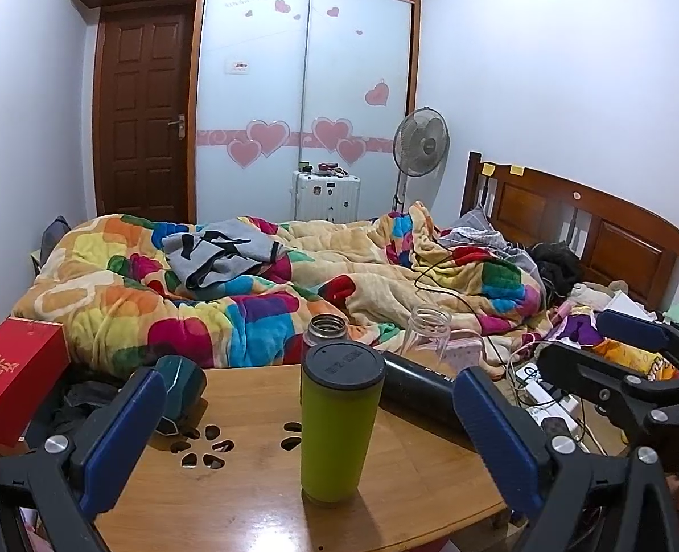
Query: Give me the depth of the point at <204, 549>. Reply in plain English.
Result: The depth of the point at <204, 549> is 0.24 m.
Query: What's the range from the camera to the point at <133, 68>? Reply in plain English.
Result: The point at <133, 68> has a depth from the camera of 2.10 m.
Query: Measure the round wooden table located at <253, 523> to the dark lid located at <344, 365>, straight line. Reply in plain English.
Result: The straight-line distance between the round wooden table located at <253, 523> and the dark lid located at <344, 365> is 0.20 m.
Query: Check whether the distance from the camera to the point at <248, 248> is below 0.49 m.
Result: No
Query: Checking: how far is the dark lid located at <344, 365> from my camera right now? Reply in plain English.
Result: Relative to the camera, the dark lid located at <344, 365> sits at a depth of 0.26 m.
